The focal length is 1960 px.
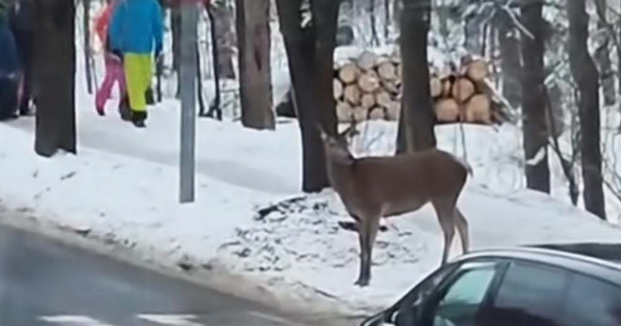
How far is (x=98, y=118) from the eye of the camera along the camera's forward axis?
1063 inches

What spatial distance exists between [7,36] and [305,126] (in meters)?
7.41

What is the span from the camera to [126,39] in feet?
86.8

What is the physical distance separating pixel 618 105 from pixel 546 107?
4.68 meters

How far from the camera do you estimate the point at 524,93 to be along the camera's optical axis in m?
32.6

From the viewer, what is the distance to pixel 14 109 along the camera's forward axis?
2642 centimetres

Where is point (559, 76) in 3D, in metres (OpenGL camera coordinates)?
(4.82, 1.67, -37.96)

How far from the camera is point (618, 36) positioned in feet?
96.0

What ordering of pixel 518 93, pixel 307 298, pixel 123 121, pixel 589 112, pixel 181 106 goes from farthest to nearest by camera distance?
pixel 518 93 → pixel 589 112 → pixel 123 121 → pixel 181 106 → pixel 307 298

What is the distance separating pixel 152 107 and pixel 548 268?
2009 centimetres

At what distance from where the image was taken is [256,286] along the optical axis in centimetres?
1777

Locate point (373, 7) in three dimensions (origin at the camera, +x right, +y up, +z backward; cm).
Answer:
(143, 353, -4472)

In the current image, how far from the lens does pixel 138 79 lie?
2619 cm

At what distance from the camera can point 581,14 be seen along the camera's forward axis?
107ft

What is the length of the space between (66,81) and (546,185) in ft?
35.1

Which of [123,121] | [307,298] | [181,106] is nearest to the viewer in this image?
[307,298]

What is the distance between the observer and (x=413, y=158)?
60.8 feet

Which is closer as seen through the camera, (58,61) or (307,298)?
(307,298)

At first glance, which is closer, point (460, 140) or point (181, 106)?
point (181, 106)

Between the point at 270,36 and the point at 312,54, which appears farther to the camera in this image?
the point at 270,36

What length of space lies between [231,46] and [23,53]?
23750mm

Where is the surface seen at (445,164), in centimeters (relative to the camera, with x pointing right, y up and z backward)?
(128, -1, -1867)

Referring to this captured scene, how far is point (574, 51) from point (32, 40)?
413 inches
